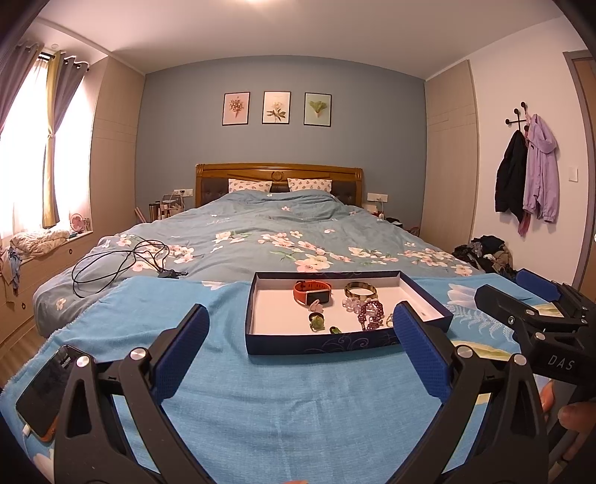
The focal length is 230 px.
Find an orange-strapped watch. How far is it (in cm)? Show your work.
Position in the image: (309, 296)
Opposite edges: (293, 293), (330, 293)
Size in the image = 330 - 293 = 37 px
True size ≈ 6.2 cm
Distance from the camera = focal length · true size / size in the image = 230 · 6.2 / 37 = 38.5 cm
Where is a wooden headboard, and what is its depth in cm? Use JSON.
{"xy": [209, 187], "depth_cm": 226.4}
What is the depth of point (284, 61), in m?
2.038
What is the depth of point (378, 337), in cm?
26.0
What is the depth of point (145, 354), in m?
0.061
